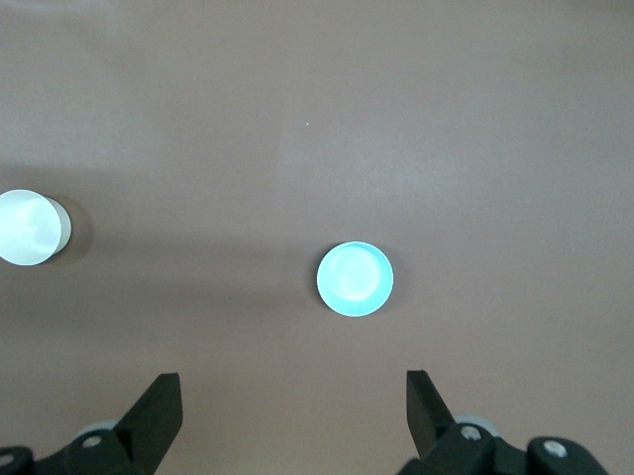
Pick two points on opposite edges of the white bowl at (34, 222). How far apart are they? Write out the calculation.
Real size ≈ 11.2 cm
Opposite edges: (35, 193), (35, 263)
Apparent size = 263 − 193 = 70 px
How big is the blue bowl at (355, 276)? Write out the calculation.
Real size ≈ 12.0 cm
Opposite edges: (355, 241), (355, 316)
Apparent size = 316 − 241 = 75 px
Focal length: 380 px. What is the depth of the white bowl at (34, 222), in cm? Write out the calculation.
Distance from the camera = focal length × real size / apparent size = 380 × 11.2 / 70 = 60.8 cm
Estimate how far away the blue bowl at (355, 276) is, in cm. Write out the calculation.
Distance from the camera = focal length × real size / apparent size = 380 × 12.0 / 75 = 60.8 cm
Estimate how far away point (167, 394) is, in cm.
13.6
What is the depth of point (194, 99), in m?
0.618
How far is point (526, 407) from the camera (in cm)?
65.9
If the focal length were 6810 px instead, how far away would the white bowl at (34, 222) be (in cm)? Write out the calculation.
Distance from the camera = focal length × real size / apparent size = 6810 × 11.2 / 70 = 1089.6 cm
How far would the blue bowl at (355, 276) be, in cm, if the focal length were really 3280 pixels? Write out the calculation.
Distance from the camera = focal length × real size / apparent size = 3280 × 12.0 / 75 = 524.8 cm
